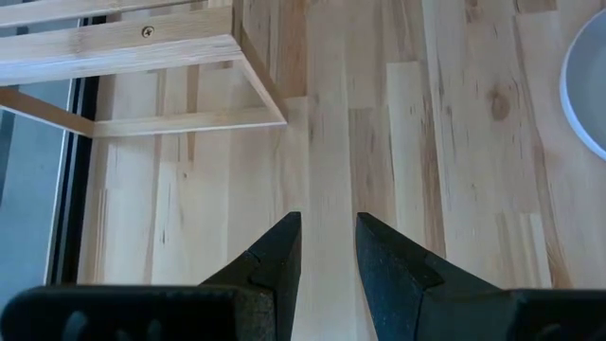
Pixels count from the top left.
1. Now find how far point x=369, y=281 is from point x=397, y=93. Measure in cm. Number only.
27.9
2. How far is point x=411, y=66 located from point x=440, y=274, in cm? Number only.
31.4
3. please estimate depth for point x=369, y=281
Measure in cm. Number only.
9.1
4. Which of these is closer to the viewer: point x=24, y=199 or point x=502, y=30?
point x=502, y=30
